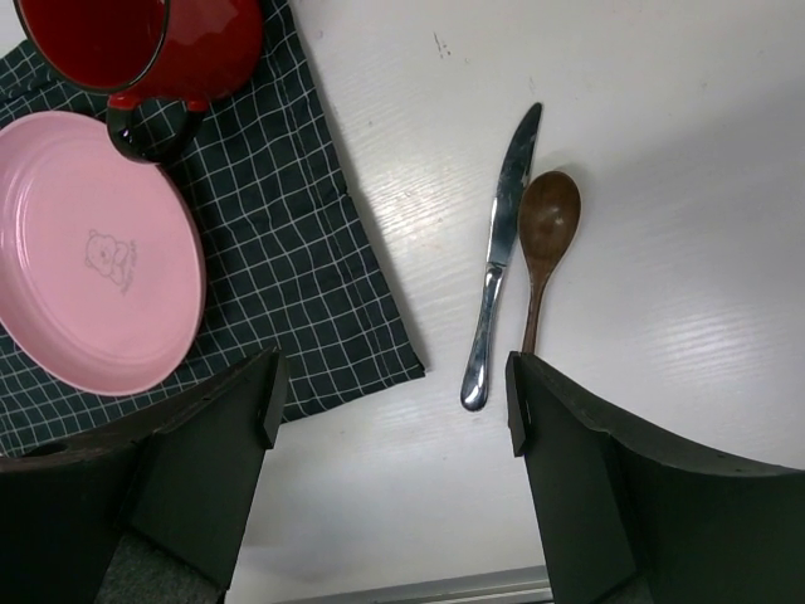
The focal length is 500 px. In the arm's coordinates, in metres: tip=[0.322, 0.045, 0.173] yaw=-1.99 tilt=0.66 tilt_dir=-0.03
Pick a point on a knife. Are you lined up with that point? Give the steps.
Knife: pixel (499, 258)
Where the gripper would land if lowered straight down: (481, 264)
Error right in the image ≈ 0.011 m
Error up in the image ≈ 0.005 m
Image right, in the arm's axes = (cos(yaw), sin(yaw)) = (cos(-1.99), sin(-1.99)) = (-0.407, -0.913)
Image up, in the arm's axes = (-sin(yaw), cos(yaw)) = (0.913, -0.407)
Move = error right · image right + error up · image up = 0.011 · (-0.407, -0.913) + 0.005 · (0.913, -0.407) = (0.000, -0.012) m
Target = tip + move = (0.322, 0.045) + (0.000, -0.012) = (0.322, 0.033) m
Distance to move = √(0.000² + (-0.012)²) = 0.012 m
Lined up (within 0.02 m)? 0.012 < 0.02, so yes
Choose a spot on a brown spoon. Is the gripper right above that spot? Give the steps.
Brown spoon: pixel (541, 246)
Where the gripper would land if lowered straight down: (481, 264)
Error right in the image ≈ 0.035 m
Error up in the image ≈ 0.015 m
Image right, in the arm's axes = (cos(yaw), sin(yaw)) = (cos(-1.99), sin(-1.99)) = (-0.407, -0.913)
Image up, in the arm's axes = (-sin(yaw), cos(yaw)) = (0.913, -0.407)
Move = error right · image right + error up · image up = 0.035 · (-0.407, -0.913) + 0.015 · (0.913, -0.407) = (-0.001, -0.038) m
Target = tip + move = (0.322, 0.045) + (-0.001, -0.038) = (0.321, 0.007) m
Distance to move = √((-0.001)² + (-0.038)²) = 0.038 m
Lined up (within 0.02 m)? 0.038 ≥ 0.02, so no
